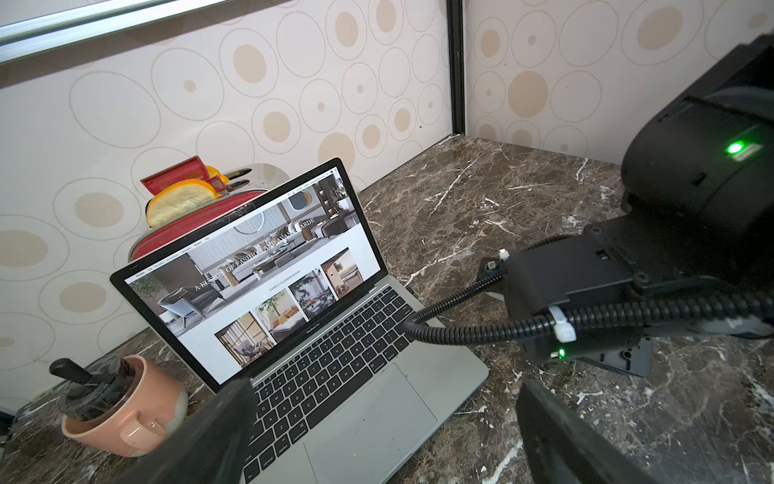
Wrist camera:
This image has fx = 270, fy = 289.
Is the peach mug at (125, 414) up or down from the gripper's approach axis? down
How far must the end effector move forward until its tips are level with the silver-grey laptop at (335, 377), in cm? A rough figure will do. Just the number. 18
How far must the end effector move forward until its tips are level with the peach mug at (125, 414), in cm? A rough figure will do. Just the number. 12
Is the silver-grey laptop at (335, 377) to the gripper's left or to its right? left
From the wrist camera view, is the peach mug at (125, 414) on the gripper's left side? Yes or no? Yes.
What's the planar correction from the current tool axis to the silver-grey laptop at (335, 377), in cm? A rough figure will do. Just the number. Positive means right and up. (-6, -23)
